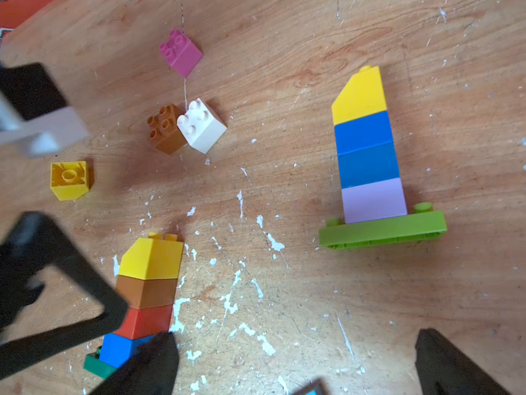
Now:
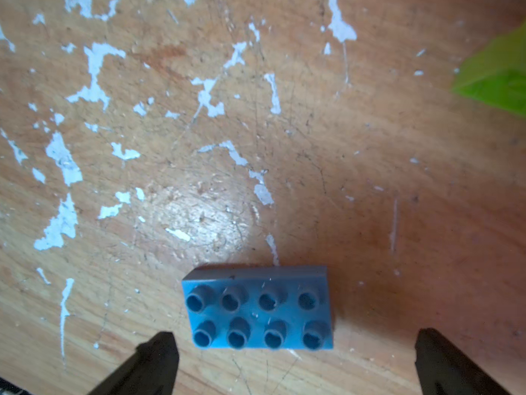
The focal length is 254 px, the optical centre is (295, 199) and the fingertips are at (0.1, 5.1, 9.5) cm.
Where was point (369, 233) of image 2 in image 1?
[333, 348]
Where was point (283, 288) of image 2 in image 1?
out of view
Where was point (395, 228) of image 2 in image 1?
[346, 337]
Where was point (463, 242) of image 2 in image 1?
[388, 329]
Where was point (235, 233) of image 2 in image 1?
[260, 385]
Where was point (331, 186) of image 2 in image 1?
[301, 326]
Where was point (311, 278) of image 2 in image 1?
out of view
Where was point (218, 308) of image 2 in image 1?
out of view
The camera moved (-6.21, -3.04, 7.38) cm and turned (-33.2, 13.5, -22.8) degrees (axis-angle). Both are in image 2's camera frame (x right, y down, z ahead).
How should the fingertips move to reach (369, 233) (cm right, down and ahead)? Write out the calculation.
Same point in image 1: (333, 348)
Lens distortion: small
Without the rotation = (333, 348) rotated by (33.2, -13.5, 22.8) degrees = (246, 181)
Shift in x = 246 - 369 = -123 px
Pixels from centre = 246 - 295 = -49 px
Depth = (focal length * move right - pixels from centre * move ahead) / shift = (254 * (-6.21) - (-49) * 7.38) / (-123) = (-1577.34 - (-361.62)) / (-123) = -1215.72 / (-123) = 9.9 cm
Right of the camera = (x - centre x) * depth / focal length = (369 - 295) * 9.9 / 254 = 2.9 cm
Down from the camera = (y - centre y) * depth / focal length = (233 - 199) * 9.9 / 254 = 1.3 cm
From the fingertips = (right, down, depth) - fingertips = (2.9, 1.3, 9.9) - (0.1, 5.1, 9.5) = (2.8, -3.8, 0.4) cm
Would the fingertips close on that exact spot? no
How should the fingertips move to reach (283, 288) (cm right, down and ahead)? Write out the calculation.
Same point in image 1: out of view, so can't triangulate
Estimated depth ~ 10.4 cm
Right of the camera ~ -0.5 cm
Down from the camera ~ 3.4 cm
From the fingertips = (right, down, depth) - fingertips = (-0.5, 3.4, 10.4) - (0.1, 5.1, 9.5) = (-0.6, -1.7, 0.9) cm
Would the fingertips close on that exact spot? no
